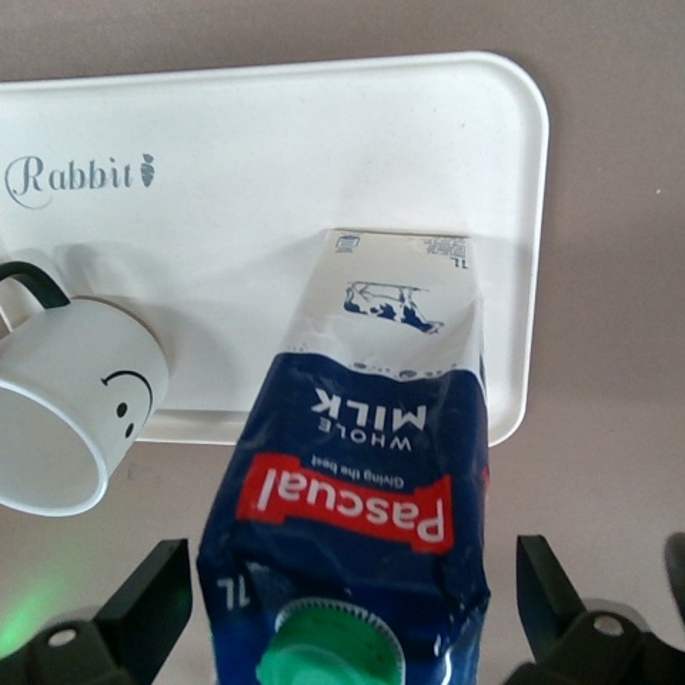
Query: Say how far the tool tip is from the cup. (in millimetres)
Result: About 185 mm
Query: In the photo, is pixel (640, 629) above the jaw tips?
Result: No
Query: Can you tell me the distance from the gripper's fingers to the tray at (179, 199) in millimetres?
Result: About 206 mm
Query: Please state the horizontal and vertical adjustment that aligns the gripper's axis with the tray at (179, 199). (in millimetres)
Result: 97 mm to the left; 120 mm up
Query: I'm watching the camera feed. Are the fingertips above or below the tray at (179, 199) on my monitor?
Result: Below
